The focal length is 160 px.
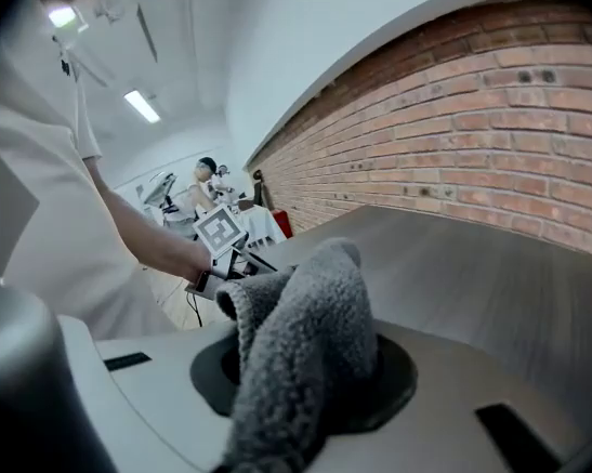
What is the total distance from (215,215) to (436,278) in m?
0.453

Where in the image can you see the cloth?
(303, 332)

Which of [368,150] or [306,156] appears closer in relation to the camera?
[368,150]

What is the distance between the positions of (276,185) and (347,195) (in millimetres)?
1429

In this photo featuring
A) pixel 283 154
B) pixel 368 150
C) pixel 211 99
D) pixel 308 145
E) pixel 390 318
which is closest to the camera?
pixel 390 318

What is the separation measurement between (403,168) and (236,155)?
380.9cm

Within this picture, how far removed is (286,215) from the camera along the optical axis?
225.2cm

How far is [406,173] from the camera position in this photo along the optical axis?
0.570 m

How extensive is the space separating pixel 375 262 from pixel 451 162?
17.67 inches

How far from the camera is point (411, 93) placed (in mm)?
387

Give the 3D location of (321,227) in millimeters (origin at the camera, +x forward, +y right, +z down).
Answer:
(733, 117, -39)

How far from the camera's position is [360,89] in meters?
0.558

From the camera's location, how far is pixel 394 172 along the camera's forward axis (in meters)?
0.620

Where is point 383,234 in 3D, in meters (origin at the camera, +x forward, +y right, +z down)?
(0.521, 0.303, -0.006)

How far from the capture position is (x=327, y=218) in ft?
4.351

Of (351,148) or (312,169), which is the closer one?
(351,148)

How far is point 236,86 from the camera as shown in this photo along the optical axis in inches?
65.69

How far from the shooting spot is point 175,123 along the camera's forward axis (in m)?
2.911
